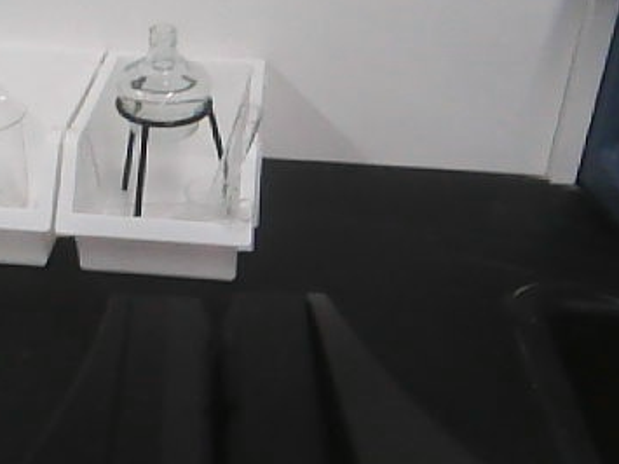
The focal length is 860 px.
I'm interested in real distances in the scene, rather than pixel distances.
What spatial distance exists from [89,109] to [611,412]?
456 millimetres

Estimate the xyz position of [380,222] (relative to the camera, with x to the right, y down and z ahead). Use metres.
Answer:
(0.065, -0.009, 0.804)

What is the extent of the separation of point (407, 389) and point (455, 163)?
1.070 feet

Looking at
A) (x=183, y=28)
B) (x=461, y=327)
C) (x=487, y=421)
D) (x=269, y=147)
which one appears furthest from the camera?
(x=269, y=147)

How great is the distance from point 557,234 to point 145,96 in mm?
393

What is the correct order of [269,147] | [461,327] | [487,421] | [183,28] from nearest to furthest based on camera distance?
[487,421], [461,327], [183,28], [269,147]

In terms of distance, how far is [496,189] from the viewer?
2.854 feet

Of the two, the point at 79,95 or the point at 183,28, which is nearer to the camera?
the point at 79,95

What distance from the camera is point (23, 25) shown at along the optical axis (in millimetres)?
799

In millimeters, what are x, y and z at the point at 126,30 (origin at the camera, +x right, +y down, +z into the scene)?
(-176, -194, 806)

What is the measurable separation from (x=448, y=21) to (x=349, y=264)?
250mm

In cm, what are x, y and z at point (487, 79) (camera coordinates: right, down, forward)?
(17.0, -14.7, 84.1)

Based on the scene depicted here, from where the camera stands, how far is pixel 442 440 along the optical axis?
91mm

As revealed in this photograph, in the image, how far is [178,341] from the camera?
0.335 ft

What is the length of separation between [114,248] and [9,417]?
6.35 inches

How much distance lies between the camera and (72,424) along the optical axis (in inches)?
3.48

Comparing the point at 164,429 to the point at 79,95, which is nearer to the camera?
the point at 164,429

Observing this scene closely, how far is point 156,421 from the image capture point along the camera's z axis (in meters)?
0.088

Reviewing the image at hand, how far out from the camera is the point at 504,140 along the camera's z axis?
0.880 metres

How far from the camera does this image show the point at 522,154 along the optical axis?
0.889m

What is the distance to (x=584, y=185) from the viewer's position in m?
0.869

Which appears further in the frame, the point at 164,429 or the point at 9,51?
the point at 9,51

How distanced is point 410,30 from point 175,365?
75.1cm
